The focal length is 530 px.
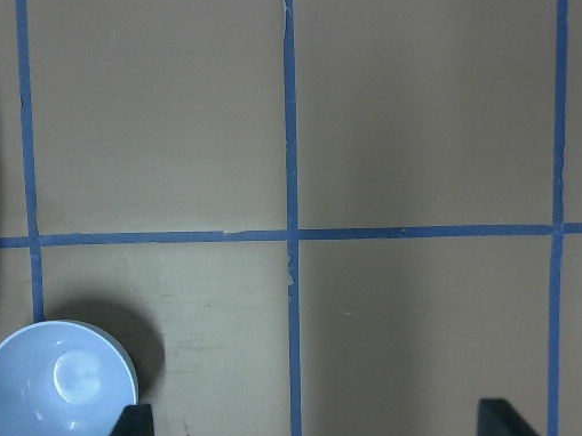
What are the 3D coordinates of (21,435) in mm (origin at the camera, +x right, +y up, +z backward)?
(-245, -198, -470)

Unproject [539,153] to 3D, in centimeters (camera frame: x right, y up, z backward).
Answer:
(21.9, 5.7, -47.4)

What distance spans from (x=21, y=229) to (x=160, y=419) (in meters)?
0.22

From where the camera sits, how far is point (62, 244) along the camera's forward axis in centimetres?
48.5

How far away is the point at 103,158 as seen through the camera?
47.8cm

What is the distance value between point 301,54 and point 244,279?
0.21 metres

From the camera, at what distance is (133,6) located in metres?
0.47

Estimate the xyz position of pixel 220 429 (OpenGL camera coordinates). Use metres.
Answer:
(-0.067, -0.201, -0.497)

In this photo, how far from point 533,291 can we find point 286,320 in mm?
224

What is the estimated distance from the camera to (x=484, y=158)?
475 mm

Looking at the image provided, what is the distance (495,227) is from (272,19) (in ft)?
0.89

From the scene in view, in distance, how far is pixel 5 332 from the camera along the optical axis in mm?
494

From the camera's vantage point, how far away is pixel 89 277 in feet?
1.60

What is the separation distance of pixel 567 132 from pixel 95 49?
1.395ft

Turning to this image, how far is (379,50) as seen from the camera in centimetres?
46.9

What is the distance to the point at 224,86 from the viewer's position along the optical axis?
472 mm

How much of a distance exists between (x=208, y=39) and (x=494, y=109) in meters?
0.26

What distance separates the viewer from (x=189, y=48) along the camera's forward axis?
46.9 centimetres
